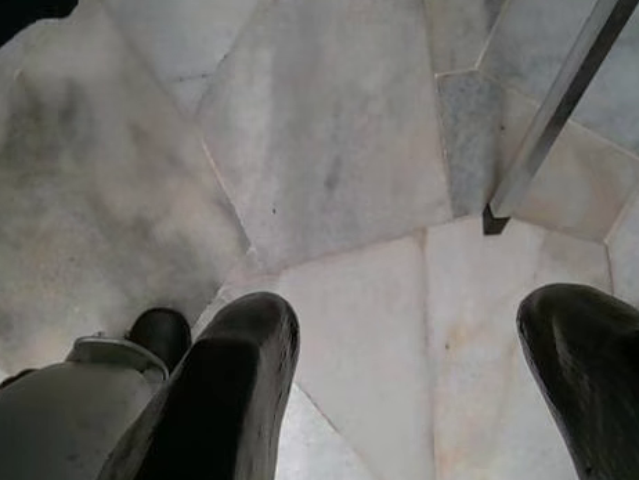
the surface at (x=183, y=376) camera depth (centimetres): 6.9
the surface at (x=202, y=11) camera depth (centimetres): 63.5
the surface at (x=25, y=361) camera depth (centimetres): 60.1
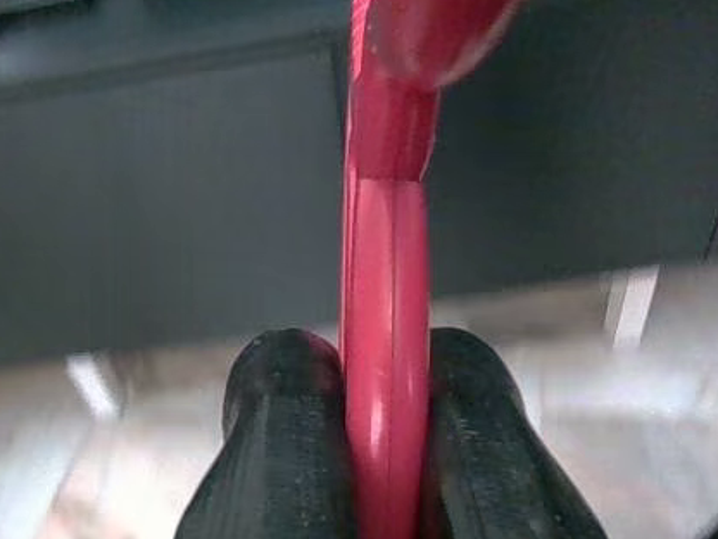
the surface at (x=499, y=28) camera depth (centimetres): 6.9
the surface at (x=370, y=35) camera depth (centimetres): 6.8
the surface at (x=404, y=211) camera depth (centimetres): 7.9
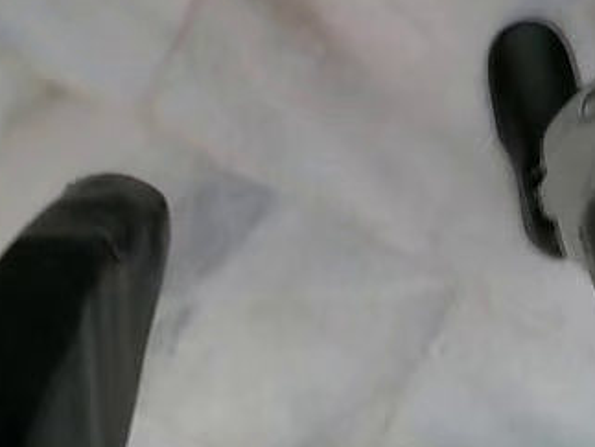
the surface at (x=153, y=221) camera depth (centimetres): 9.4
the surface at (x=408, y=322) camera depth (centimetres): 64.0
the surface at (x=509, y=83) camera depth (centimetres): 56.7
